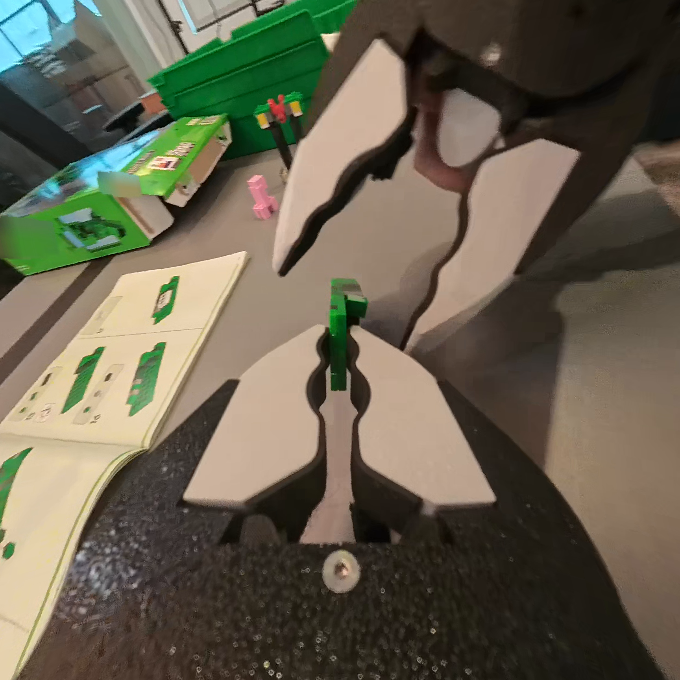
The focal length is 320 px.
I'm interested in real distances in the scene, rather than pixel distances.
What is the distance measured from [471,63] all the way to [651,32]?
0.153 ft

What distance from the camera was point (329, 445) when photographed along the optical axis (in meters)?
0.17

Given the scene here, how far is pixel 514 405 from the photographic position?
155 millimetres

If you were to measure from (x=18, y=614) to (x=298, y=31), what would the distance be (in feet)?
1.83

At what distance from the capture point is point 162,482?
0.213 ft

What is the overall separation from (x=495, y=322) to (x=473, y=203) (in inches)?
3.74

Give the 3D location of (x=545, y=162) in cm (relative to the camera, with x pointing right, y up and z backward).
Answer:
(6.7, 5.8, -10.7)

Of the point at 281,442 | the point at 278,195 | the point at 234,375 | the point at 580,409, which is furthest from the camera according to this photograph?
the point at 278,195

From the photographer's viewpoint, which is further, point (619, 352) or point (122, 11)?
point (122, 11)

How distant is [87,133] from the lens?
3.20 m

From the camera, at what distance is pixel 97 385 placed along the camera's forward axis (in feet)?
0.86

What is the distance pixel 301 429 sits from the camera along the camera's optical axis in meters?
0.08

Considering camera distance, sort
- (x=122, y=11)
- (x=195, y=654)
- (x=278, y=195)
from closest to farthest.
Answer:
(x=195, y=654)
(x=278, y=195)
(x=122, y=11)

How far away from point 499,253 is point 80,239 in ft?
1.69

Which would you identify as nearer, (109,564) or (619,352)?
(109,564)

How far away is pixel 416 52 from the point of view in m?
0.12

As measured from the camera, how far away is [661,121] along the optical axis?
0.513ft

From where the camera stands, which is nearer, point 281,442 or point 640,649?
point 640,649

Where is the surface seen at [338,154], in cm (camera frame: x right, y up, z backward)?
(-0.1, 7.2, -12.6)

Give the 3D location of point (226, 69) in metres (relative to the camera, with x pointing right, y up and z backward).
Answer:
(-0.152, 0.361, -0.438)

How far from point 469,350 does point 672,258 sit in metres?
0.12

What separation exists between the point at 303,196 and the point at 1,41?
19.490 ft

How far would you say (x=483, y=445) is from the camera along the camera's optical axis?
75 mm
